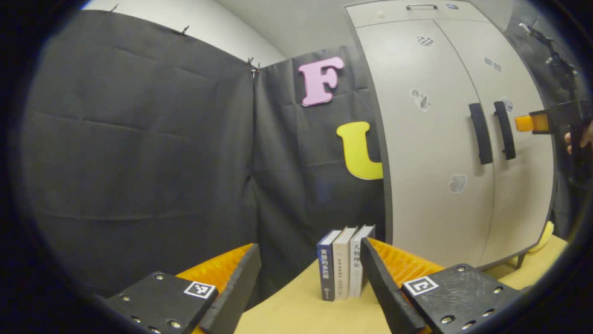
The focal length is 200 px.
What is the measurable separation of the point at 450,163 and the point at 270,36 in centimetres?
253.7

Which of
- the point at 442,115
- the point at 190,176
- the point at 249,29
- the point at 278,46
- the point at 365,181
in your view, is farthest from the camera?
the point at 278,46

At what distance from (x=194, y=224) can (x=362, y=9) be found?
111.3 cm

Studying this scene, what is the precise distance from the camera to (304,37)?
1954 mm

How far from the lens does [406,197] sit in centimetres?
38.0

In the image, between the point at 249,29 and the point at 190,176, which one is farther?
the point at 249,29

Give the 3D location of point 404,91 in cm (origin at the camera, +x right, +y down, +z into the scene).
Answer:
(25.1, -19.6, 36.8)

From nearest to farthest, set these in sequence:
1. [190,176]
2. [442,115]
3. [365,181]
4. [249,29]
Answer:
[442,115] < [190,176] < [365,181] < [249,29]

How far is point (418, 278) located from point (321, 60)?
1.26m

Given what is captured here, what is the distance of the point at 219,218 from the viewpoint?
0.83 meters

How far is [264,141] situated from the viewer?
3.593 ft

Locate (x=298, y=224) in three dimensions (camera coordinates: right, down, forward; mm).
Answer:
(8, 385, 1090)

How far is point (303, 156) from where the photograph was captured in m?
1.05

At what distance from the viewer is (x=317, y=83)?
40.88 inches

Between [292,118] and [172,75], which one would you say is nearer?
[172,75]

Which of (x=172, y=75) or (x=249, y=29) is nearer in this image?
(x=172, y=75)

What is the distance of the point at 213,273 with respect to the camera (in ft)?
0.31

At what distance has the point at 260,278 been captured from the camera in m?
1.12

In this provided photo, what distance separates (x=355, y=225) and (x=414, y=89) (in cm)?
83.1

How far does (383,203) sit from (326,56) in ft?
3.42

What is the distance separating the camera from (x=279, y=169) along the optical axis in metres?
1.08

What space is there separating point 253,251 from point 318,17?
8.002ft

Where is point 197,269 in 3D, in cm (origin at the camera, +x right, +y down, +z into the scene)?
(-6.2, 7.5, 9.5)
